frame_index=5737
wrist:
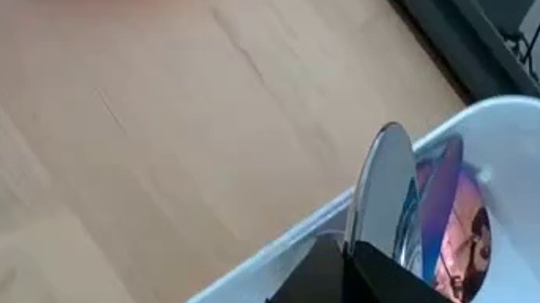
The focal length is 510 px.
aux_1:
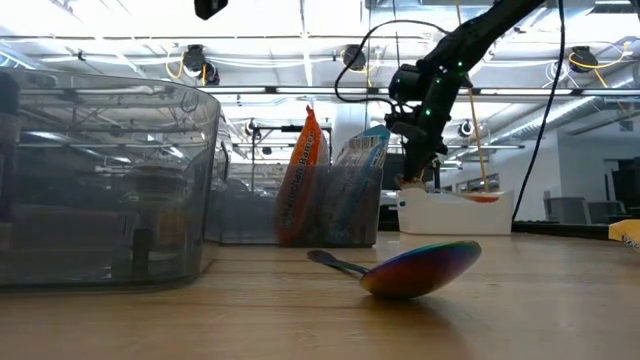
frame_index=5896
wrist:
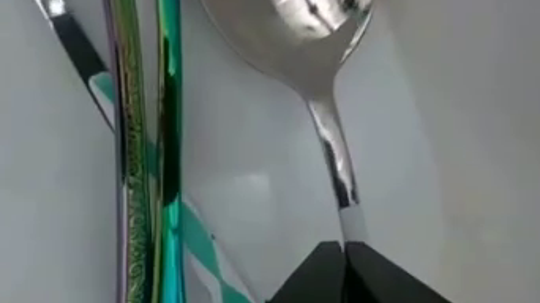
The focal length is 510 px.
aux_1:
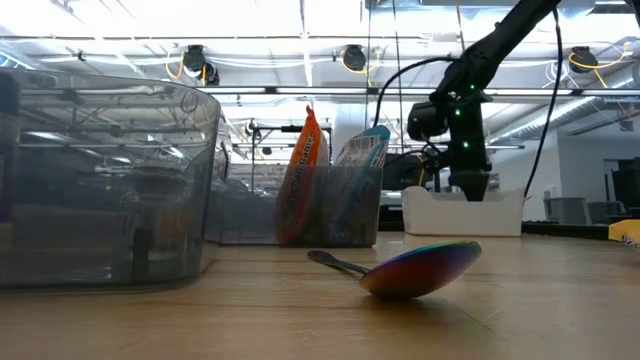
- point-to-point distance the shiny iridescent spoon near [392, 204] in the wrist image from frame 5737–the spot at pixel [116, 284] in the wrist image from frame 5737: 13.3 centimetres.
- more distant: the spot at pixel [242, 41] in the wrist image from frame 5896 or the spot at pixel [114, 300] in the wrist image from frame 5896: The spot at pixel [114, 300] in the wrist image from frame 5896.
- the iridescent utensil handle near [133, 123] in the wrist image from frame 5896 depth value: 12.4 centimetres.
